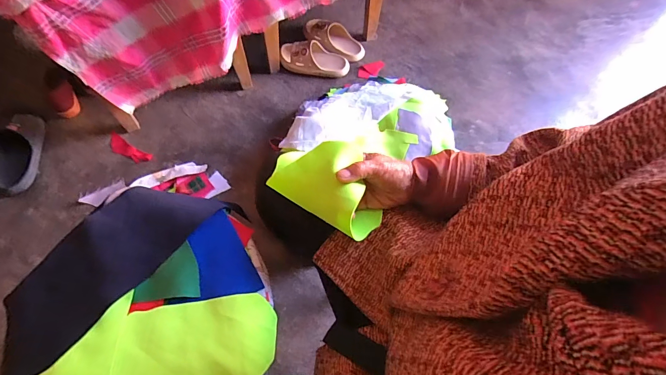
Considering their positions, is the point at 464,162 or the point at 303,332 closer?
the point at 464,162

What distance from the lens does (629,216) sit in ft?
0.56

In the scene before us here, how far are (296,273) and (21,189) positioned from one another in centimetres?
73.8

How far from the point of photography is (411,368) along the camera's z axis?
0.785ft

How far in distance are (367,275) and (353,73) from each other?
80.4 centimetres

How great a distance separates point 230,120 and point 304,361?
664 mm

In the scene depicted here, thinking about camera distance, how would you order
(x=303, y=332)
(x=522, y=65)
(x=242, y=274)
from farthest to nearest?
(x=522, y=65)
(x=303, y=332)
(x=242, y=274)

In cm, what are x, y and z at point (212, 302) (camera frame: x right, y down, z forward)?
(-13.9, 13.3, 40.8)

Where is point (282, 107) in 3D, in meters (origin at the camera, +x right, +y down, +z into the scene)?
(-0.153, -0.240, 1.064)

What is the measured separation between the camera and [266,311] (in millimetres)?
426

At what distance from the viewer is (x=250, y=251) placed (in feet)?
1.49

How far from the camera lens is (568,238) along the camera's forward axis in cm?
18.6

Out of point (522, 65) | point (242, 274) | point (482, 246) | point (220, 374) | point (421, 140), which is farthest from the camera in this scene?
point (522, 65)

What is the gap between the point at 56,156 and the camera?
3.156ft

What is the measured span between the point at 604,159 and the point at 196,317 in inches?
16.40

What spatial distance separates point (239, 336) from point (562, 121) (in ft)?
3.73

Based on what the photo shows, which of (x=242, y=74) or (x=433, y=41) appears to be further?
(x=433, y=41)

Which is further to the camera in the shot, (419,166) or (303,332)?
(303,332)

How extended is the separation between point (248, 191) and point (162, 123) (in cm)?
33.8

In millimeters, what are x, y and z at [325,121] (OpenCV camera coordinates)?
(-20, -165, 884)

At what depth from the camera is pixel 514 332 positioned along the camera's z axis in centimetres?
20.7

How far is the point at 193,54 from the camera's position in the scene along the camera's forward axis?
2.695 ft

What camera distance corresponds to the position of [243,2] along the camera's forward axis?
759 mm
